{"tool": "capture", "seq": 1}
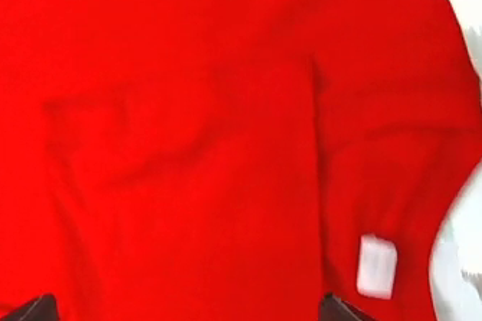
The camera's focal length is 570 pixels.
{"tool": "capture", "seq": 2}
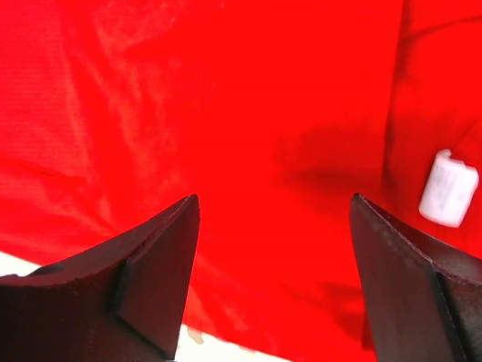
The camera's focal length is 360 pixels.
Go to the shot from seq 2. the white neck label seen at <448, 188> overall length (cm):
2.7
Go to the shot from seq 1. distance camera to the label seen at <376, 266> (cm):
28.6
